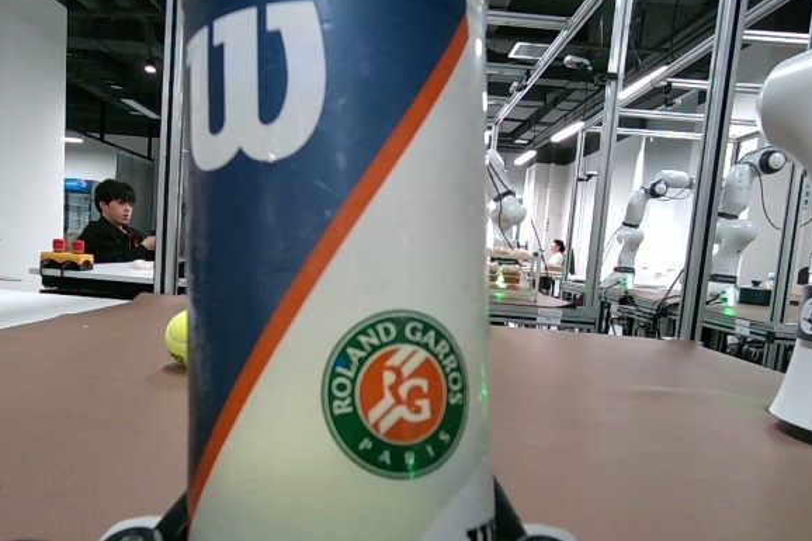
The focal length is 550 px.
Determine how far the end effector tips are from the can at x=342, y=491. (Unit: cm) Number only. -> 8.0
